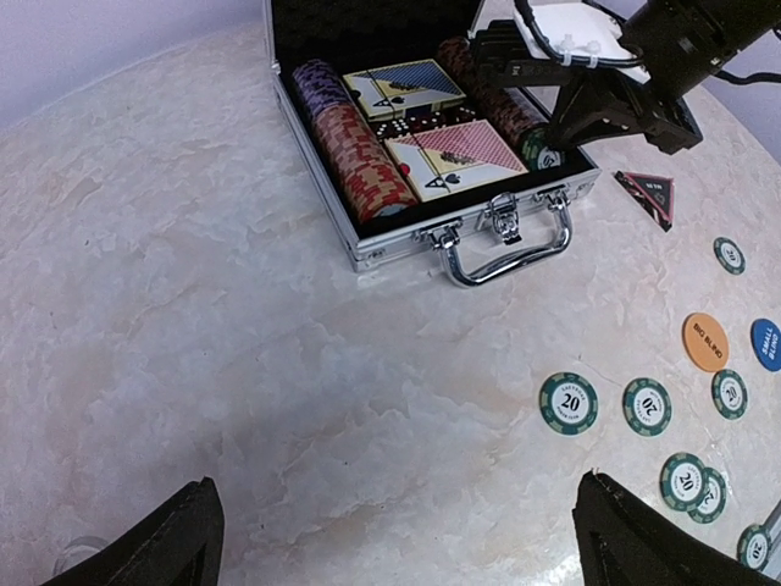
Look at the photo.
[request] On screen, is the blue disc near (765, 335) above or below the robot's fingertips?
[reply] In the picture, the blue disc near (765, 335) is above the robot's fingertips.
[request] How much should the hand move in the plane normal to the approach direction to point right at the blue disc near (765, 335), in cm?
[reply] To line the gripper up with the blue disc near (765, 335) in its own frame, it should move 32.5 cm to the right and 6.6 cm down.
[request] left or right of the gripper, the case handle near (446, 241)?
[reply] right
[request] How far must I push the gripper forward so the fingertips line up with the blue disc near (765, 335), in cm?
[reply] Approx. 16.7 cm.
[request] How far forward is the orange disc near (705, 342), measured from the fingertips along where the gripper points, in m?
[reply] Approximately 0.161 m.
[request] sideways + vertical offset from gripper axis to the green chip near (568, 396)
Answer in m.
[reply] The sideways and vertical offset from the gripper's axis to the green chip near (568, 396) is 0.108 m to the right and 0.078 m down.
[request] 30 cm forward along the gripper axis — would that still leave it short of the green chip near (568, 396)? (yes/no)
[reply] no
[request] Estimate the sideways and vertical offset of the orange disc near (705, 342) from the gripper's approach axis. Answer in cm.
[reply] Move the gripper 24.0 cm to the right and 6.4 cm down.
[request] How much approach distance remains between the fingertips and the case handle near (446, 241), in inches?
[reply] The case handle near (446, 241) is 7.5 in ahead.
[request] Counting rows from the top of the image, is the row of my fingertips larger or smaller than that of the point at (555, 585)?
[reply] The row number is smaller for the fingertips.
